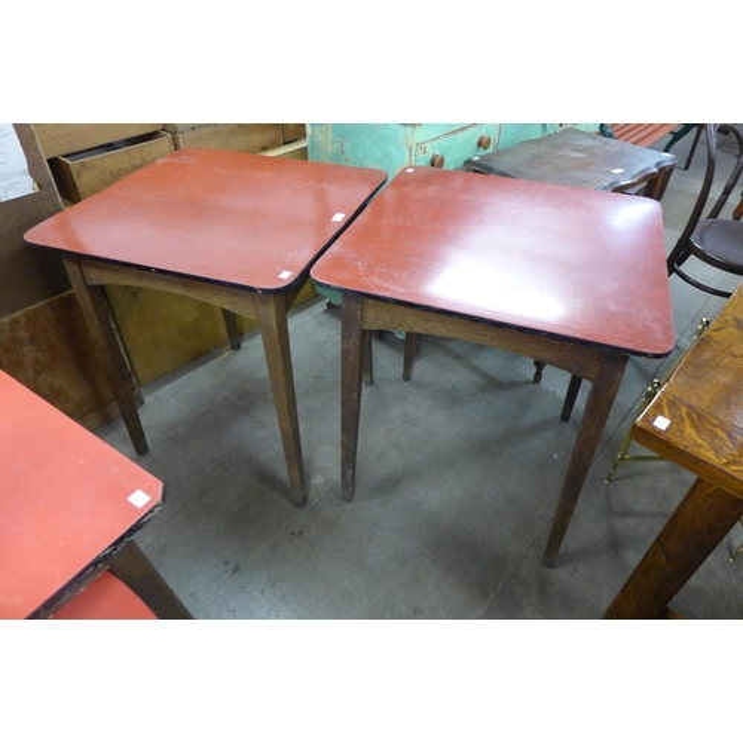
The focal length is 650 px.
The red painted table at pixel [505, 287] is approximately 65 cm in width.
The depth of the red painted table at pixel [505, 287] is 113 cm.
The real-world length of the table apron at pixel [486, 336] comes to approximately 46 cm.
